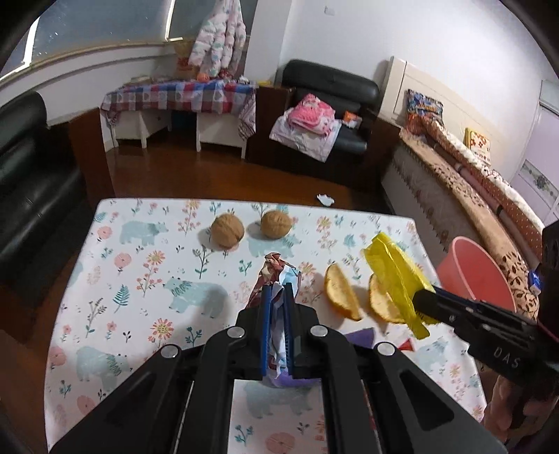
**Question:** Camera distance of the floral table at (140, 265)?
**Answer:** 20.2 cm.

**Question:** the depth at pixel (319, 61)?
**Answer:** 137.6 cm.

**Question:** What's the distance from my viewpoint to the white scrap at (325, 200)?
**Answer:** 124.0 cm.

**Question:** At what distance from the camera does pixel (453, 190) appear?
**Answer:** 64.1 cm.

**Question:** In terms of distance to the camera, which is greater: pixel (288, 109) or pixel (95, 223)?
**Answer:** Pixel (288, 109).

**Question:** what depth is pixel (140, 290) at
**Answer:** 18.3 cm.

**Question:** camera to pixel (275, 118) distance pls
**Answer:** 116.7 cm.

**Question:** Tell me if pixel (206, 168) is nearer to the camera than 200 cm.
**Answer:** Yep.

